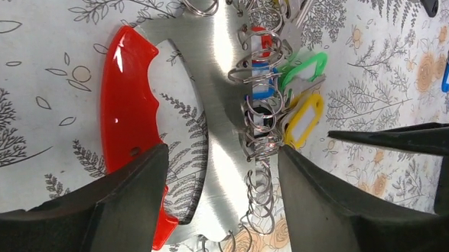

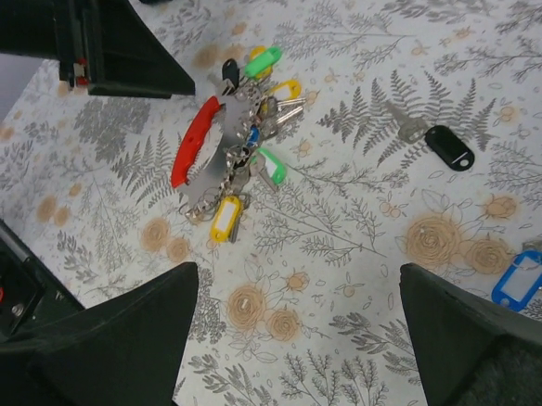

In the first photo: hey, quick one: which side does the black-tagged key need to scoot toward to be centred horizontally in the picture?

left

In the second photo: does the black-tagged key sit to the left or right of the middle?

right

